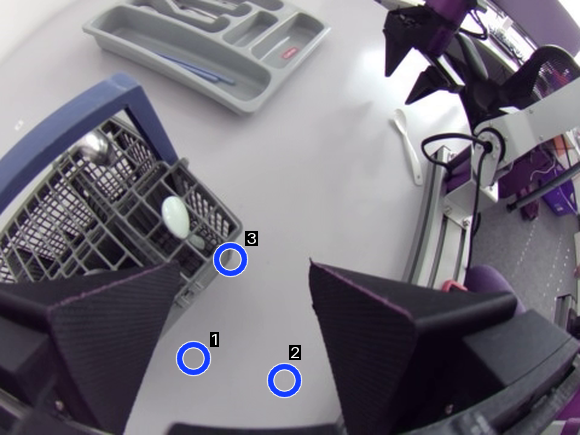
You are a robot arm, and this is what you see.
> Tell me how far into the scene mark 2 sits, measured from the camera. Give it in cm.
25.9 cm
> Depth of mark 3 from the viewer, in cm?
28.2 cm
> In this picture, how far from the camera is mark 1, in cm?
24.5 cm
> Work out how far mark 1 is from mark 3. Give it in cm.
11.5 cm
